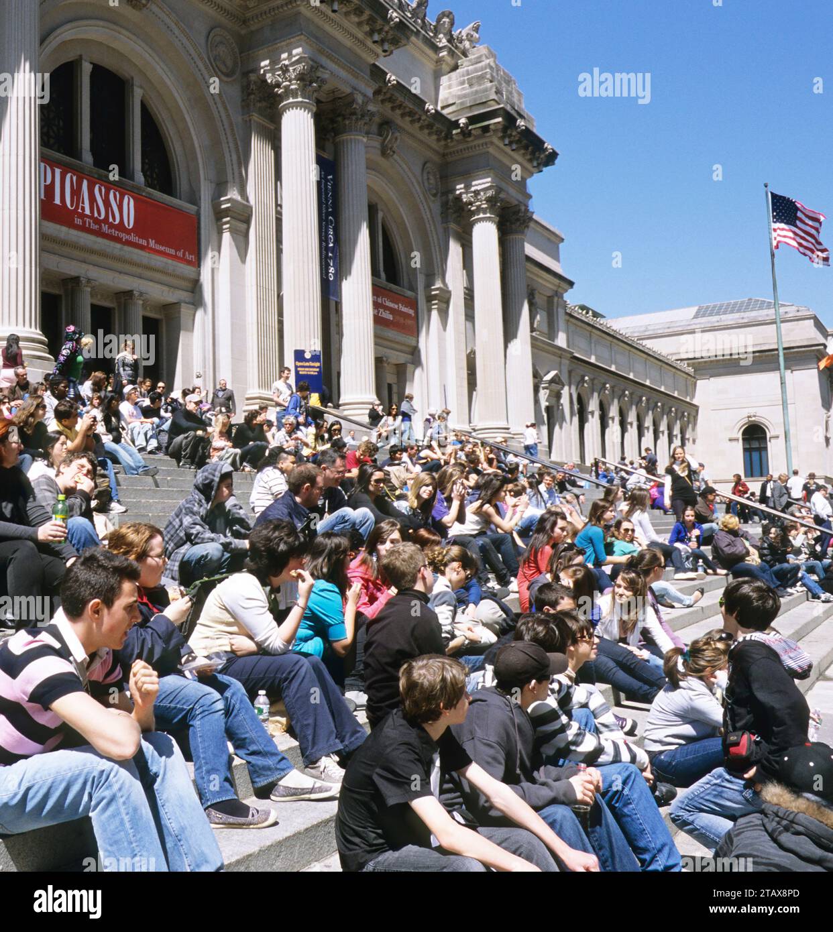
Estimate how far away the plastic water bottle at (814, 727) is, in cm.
491.0
